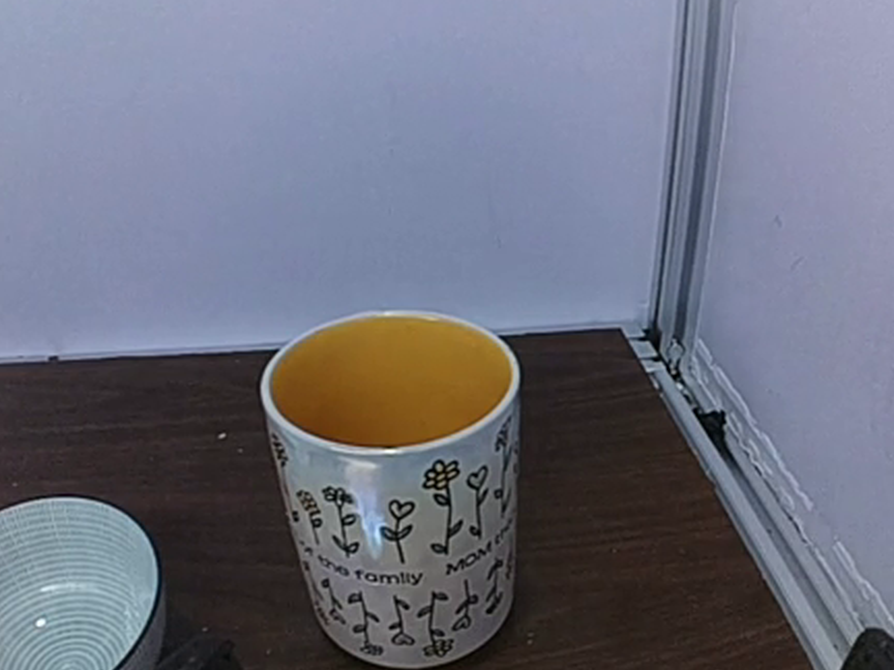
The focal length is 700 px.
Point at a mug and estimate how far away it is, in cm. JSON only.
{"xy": [390, 408], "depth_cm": 27.4}
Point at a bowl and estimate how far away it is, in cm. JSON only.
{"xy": [36, 613], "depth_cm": 22.6}
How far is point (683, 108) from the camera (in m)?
0.46
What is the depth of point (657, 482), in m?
0.36
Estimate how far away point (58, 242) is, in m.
0.43
